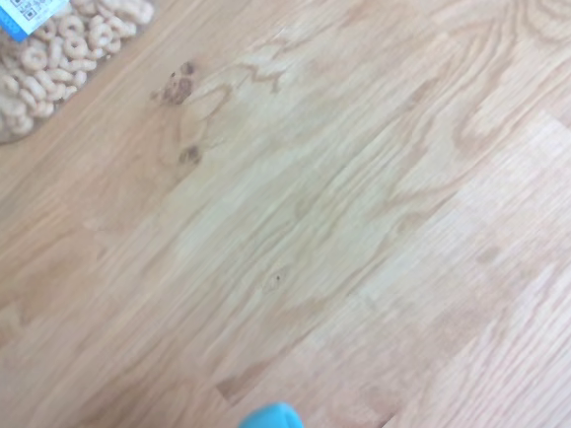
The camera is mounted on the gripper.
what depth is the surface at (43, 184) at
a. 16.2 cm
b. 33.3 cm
b

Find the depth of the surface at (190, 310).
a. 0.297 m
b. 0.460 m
a

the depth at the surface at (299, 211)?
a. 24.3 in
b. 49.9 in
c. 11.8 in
c

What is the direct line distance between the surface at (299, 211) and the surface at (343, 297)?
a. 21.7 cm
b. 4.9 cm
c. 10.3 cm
b

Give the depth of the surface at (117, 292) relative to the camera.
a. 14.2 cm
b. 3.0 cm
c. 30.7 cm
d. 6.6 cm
c

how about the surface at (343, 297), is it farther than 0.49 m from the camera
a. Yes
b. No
b

